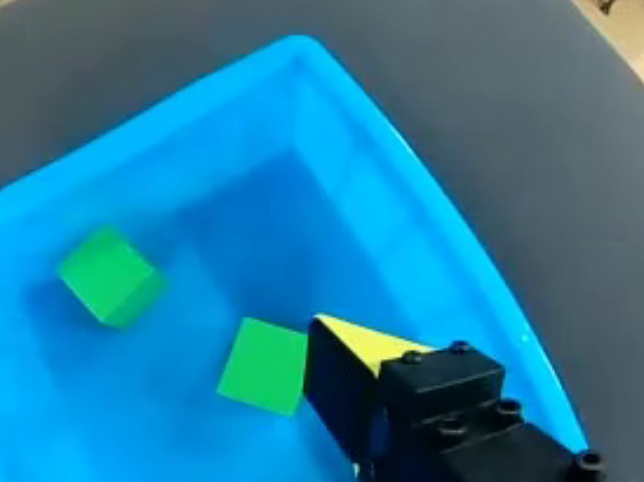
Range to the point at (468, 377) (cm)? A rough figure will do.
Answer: 9 cm
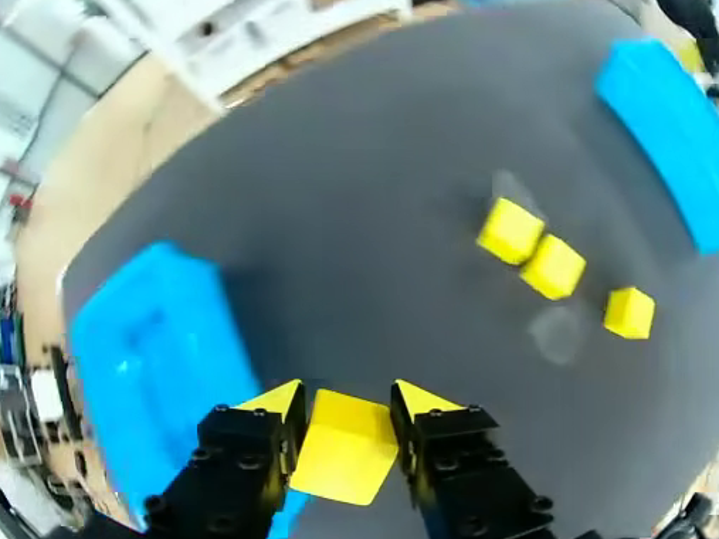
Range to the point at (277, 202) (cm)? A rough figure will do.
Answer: 25 cm
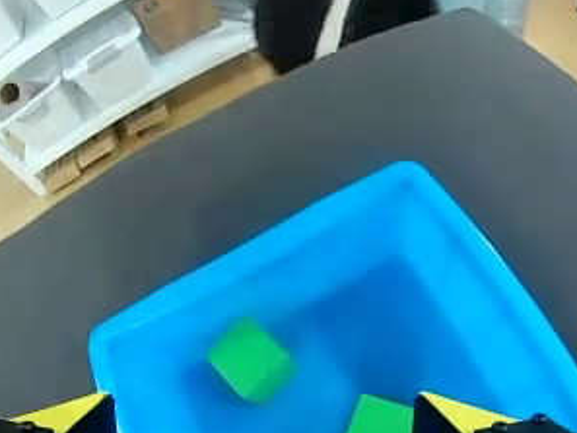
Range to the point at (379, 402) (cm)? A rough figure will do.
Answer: 16 cm
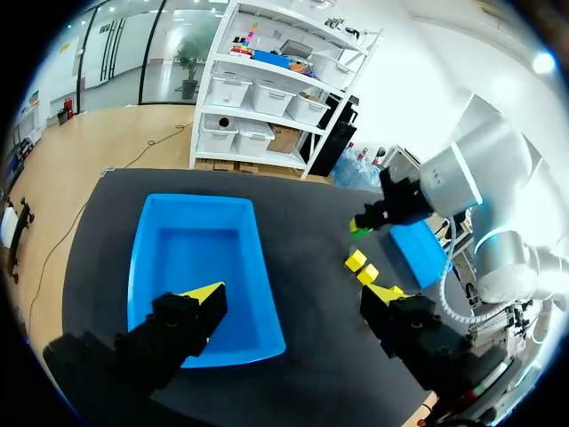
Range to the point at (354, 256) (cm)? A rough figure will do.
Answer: 37 cm
